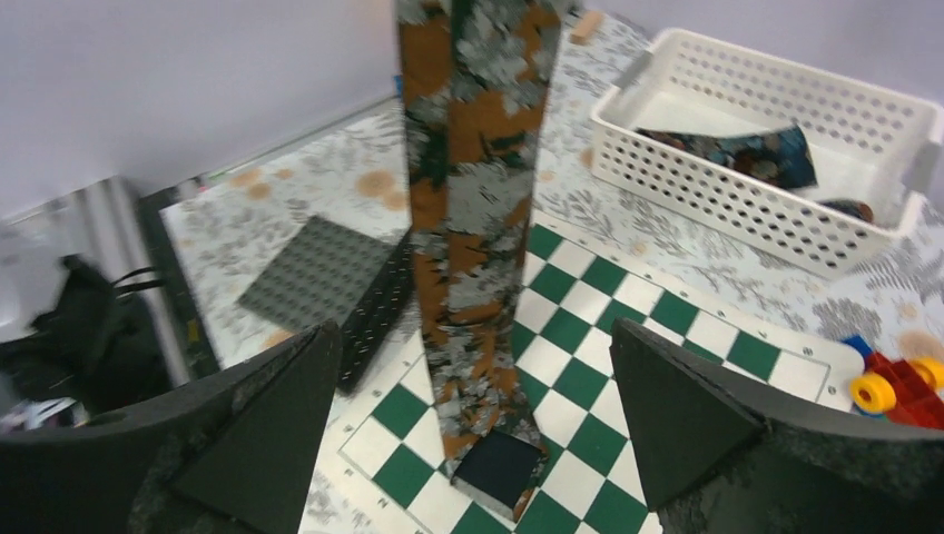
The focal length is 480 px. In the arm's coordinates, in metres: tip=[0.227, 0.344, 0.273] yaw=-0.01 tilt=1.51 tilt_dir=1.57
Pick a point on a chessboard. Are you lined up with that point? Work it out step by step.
Chessboard: pixel (591, 286)
Spot straight below the gripper: (499, 502)
Gap right in the picture ≈ 0.095 m
Gap up in the picture ≈ 0.195 m
Picture right, in the arm's axes = (cos(yaw), sin(yaw)) = (cos(-0.01), sin(-0.01)) = (1.000, -0.010)
Picture up, in the arm's axes = (-sin(yaw), cos(yaw)) = (0.010, 1.000)
Move = gap right · picture right + gap up · picture up = 0.095 · (1.000, -0.010) + 0.195 · (0.010, 1.000) = (0.097, 0.194) m
Target = tip + move = (0.227, 0.344) + (0.097, 0.194) = (0.324, 0.538) m
Distance to move = √(0.097² + 0.194²) = 0.217 m
Lined up (within 0.02 m)? 0.217 ≥ 0.02, so no
